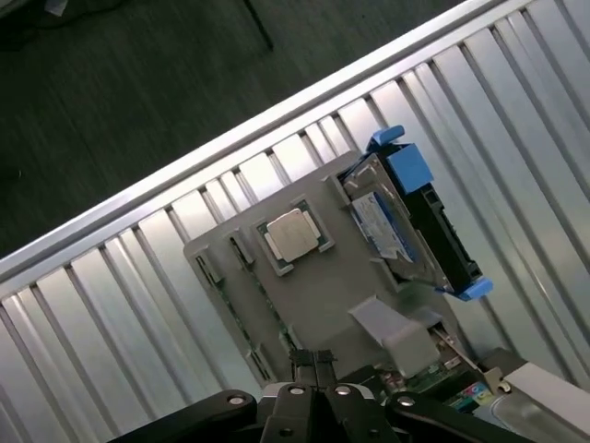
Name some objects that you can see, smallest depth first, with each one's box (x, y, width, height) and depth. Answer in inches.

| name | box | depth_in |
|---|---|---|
| gray plastic part | [349, 297, 91, 81] | 9.2 |
| green circuit board | [406, 363, 58, 30] | 11.8 |
| gray plastic part | [370, 257, 34, 36] | 13.3 |
| gray plastic part | [324, 174, 27, 35] | 13.5 |
| gray plastic part | [195, 247, 27, 39] | 13.6 |
| gray plastic part | [245, 345, 32, 41] | 13.6 |
| gray plastic part | [410, 306, 35, 23] | 13.6 |
| gray plastic part | [226, 230, 28, 34] | 13.7 |
| gray plastic part | [254, 219, 40, 57] | 14.1 |
| gray plastic part | [291, 196, 44, 57] | 14.2 |
| gray plastic part | [184, 152, 272, 227] | 14.5 |

